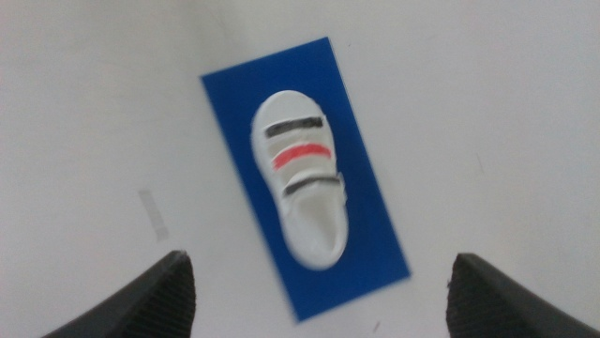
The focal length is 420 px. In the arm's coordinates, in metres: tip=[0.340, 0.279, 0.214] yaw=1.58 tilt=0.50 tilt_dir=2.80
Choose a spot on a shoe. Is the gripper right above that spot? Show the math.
Shoe: at (305, 173)
Going straight down, the gripper lands at: (260, 247)
Offset right in the picture ≈ 0.024 m
Offset up in the picture ≈ 0.050 m
Picture right, in the arm's axes = (cos(yaw), sin(yaw)) = (cos(1.58), sin(1.58)) = (-0.009, 1.000)
Picture up, in the arm's axes = (-sin(yaw), cos(yaw)) = (-1.000, -0.009)
Move = offset right × picture right + offset up × picture up = 0.024 × (-0.009, 1.000) + 0.050 × (-1.000, -0.009) = (-0.050, 0.024) m
Goal = tip + move = (0.340, 0.279) + (-0.050, 0.024) = (0.290, 0.303) m
Distance to move = √((-0.050)² + 0.024²) = 0.055 m
Lined up (within 0.02 m)? 0.055 ≥ 0.02, so no
